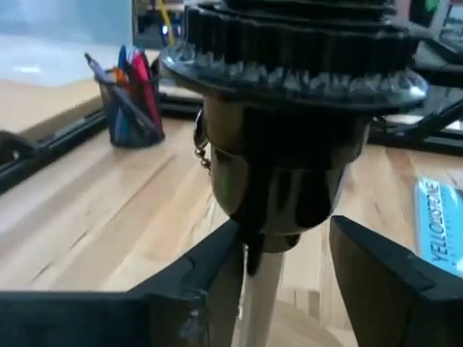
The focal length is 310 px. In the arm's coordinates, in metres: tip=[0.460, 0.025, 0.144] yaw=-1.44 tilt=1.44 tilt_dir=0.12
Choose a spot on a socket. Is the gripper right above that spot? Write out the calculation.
Socket: pixel (285, 116)
Where the gripper would land: below the image
Error right in the image ≈ -0.008 m
Error up in the image ≈ -0.023 m (measured parallel to the ground, though from here the point appears above the landing spot)
Image right, in the arm's axes = (cos(yaw), sin(yaw)) = (cos(-1.44), sin(-1.44)) = (0.130, -0.991)
Image up, in the arm's axes = (-sin(yaw), cos(yaw)) = (0.991, 0.130)
Move = error right × image right + error up × image up = -0.008 × (0.130, -0.991) + (-0.023) × (0.991, 0.130) = (-0.024, 0.005) m
Goal = tip + move = (0.460, 0.025) + (-0.024, 0.005) = (0.436, 0.030) m
Distance to move = √((-0.024)² + 0.005²) = 0.025 m
Lined up (within 0.02 m)? 0.025 ≥ 0.02, so no
